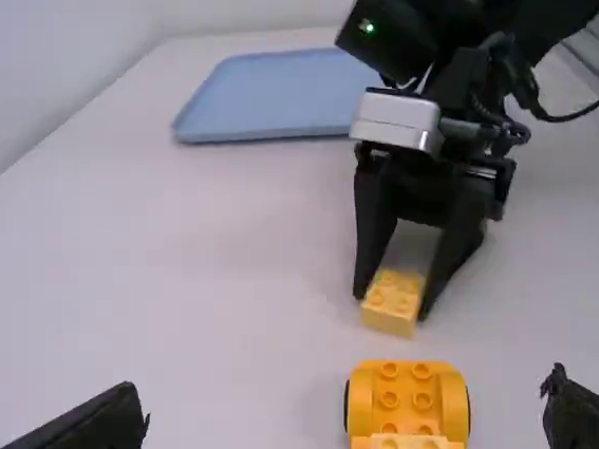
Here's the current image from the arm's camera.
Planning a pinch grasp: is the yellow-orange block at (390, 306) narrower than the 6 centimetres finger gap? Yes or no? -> yes
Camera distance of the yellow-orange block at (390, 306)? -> 25.1 centimetres
